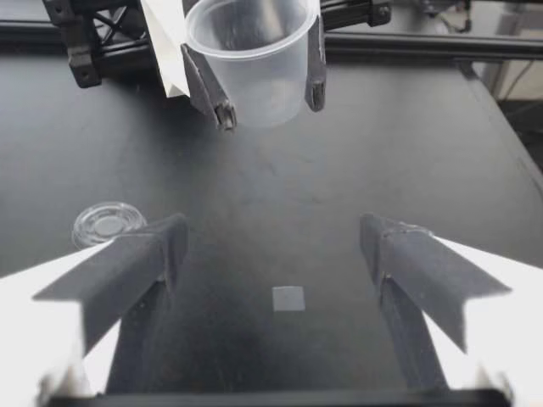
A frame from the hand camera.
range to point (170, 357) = 287 mm
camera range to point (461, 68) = 528 mm
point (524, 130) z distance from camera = 471 mm
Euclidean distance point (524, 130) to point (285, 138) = 212 mm
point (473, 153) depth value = 429 mm
